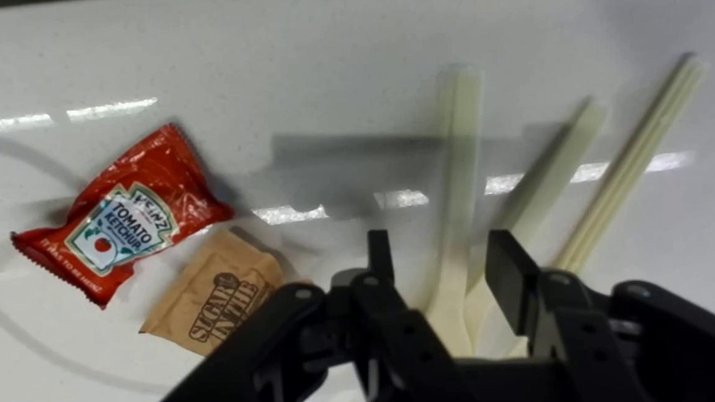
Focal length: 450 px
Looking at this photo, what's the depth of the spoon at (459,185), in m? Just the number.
0.172

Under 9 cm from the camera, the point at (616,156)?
no

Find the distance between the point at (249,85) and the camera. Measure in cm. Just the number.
14.9

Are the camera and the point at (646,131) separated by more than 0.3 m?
no

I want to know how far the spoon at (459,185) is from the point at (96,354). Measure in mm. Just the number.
162

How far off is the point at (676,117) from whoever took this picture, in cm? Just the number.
16.9

